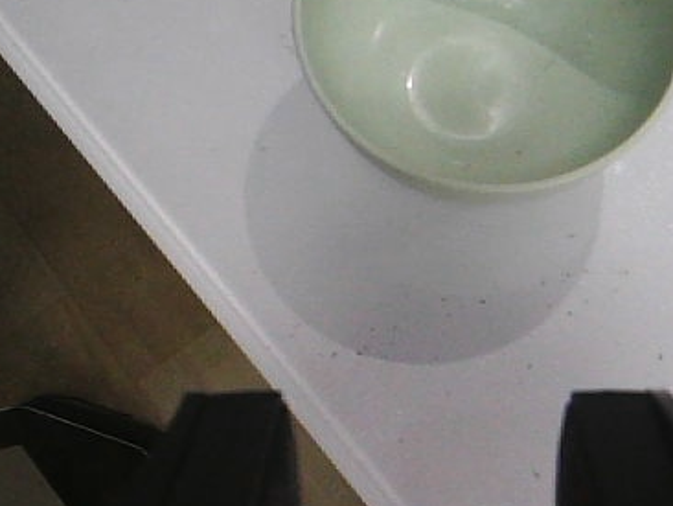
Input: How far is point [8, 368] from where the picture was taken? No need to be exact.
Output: 118 cm
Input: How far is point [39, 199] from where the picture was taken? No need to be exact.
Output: 126 cm
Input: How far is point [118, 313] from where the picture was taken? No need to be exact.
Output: 119 cm
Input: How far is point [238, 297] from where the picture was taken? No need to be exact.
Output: 34 cm
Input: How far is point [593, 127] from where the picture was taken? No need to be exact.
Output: 32 cm
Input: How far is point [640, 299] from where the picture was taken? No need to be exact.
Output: 33 cm
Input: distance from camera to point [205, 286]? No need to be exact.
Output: 34 cm
